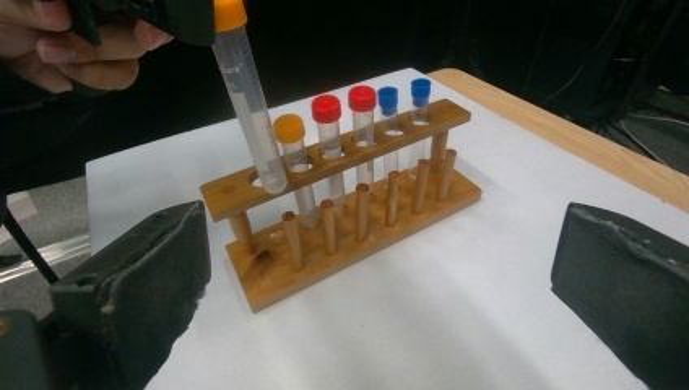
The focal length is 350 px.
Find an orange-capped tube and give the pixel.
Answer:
(290,129)

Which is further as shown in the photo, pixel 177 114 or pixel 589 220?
pixel 177 114

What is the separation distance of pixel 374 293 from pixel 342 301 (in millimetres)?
27

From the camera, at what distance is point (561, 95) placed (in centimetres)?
137.2

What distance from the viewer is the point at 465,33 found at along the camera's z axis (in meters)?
1.418

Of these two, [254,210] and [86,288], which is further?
[254,210]

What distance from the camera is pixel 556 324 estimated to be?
256mm

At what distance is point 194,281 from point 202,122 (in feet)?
3.990

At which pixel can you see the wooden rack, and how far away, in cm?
[358, 236], 30.1 cm

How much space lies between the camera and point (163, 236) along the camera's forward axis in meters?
0.070

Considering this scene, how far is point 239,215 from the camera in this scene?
0.857ft

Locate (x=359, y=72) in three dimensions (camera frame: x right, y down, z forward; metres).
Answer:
(0.063, -0.477, 1.376)

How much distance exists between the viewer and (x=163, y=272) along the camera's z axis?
0.067m

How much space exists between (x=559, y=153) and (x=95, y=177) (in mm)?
546

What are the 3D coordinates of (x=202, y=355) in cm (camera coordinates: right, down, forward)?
(-10.1, 11.5, 25.1)

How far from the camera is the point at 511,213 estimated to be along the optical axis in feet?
1.119

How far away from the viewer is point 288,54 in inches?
45.86

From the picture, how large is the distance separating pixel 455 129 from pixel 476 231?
17.9 centimetres
